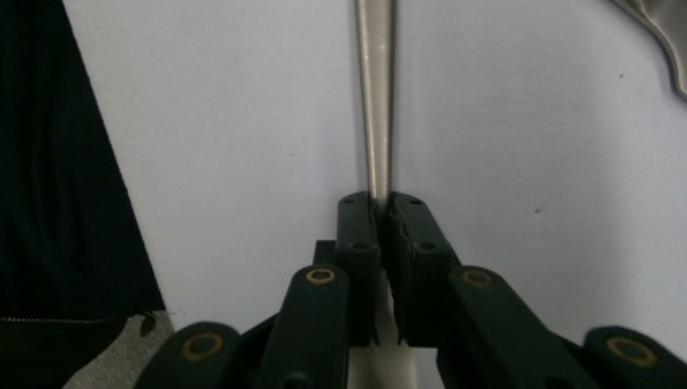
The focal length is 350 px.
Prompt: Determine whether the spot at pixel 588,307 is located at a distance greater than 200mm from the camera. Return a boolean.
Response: False

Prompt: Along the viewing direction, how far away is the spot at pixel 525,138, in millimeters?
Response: Roughly 106mm.

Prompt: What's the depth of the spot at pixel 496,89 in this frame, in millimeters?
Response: Roughly 104mm.

